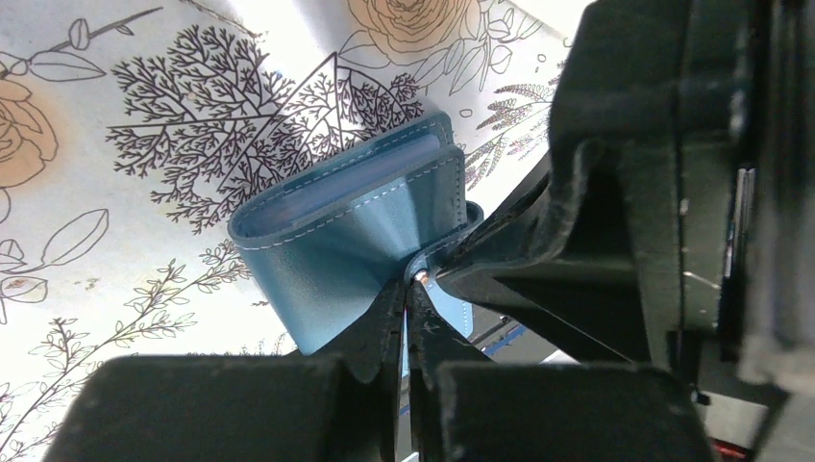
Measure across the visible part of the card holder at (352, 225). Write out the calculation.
Physical size ≈ 7.9 cm
Opposite edges: (270, 302), (479, 210)
Size in the image = √((479 − 270)² + (302 − 210)²) = 228 px
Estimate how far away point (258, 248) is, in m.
0.111
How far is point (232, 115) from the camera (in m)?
0.106
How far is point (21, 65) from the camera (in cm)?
8.2
